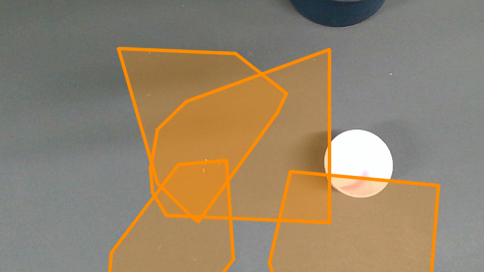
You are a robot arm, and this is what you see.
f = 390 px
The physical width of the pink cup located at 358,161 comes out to 8 centimetres.
